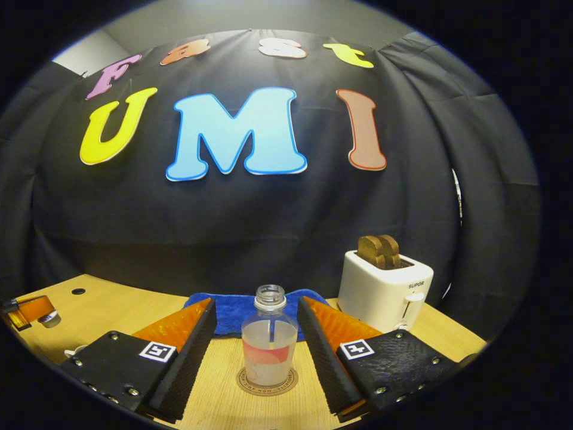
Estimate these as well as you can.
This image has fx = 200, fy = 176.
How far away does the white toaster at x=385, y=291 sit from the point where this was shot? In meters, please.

0.225 m

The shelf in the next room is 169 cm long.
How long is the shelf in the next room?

169 cm

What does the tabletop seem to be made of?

It seems to be made of light-coloured wood.

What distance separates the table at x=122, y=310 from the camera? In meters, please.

0.244 m

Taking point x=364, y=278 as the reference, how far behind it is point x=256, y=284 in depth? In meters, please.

0.122 m

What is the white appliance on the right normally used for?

It is normally used for toasting slices of bread.

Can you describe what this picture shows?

A gripper with two dark and orange fingers is around a clear bottle on a wooden table, with a blue cloth, a white toaster holding bread, and a black curtain with colourful letters behind.

